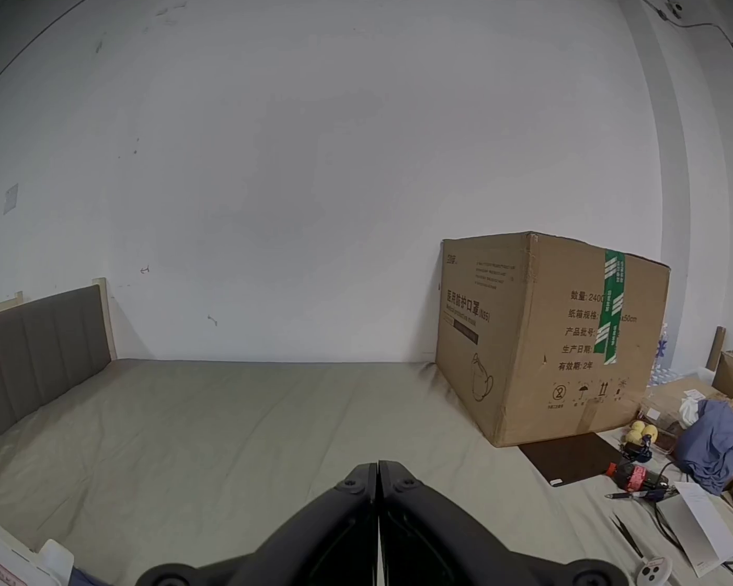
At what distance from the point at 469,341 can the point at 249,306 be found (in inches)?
32.43

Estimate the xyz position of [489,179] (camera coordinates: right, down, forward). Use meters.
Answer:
(0.490, -0.479, 1.106)

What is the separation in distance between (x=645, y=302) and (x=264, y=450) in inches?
40.14

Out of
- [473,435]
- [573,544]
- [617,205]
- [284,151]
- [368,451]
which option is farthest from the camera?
[617,205]

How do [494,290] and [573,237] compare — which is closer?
[494,290]

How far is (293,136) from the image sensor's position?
104.5 centimetres

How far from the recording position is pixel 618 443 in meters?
0.526

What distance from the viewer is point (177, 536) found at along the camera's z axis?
0.302 metres

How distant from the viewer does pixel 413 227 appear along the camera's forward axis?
3.672 ft

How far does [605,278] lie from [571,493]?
47.9cm

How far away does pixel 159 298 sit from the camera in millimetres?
1086

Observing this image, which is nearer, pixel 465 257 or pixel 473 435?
pixel 473 435

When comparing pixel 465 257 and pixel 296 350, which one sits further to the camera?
pixel 296 350

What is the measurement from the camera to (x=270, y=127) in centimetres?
103.3

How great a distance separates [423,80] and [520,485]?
1.401 m

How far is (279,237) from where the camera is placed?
3.589ft

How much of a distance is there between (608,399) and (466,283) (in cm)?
54.4

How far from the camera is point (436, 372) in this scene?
1052 millimetres

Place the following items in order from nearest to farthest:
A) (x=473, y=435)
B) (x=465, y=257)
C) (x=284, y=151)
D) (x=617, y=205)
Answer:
(x=473, y=435)
(x=465, y=257)
(x=284, y=151)
(x=617, y=205)

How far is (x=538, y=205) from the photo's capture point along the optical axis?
1.129m

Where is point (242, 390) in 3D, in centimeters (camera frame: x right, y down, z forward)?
(-39.9, 29.9, 85.8)

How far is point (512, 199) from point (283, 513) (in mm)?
1297

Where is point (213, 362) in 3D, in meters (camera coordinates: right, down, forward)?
(-0.631, 0.262, 1.092)
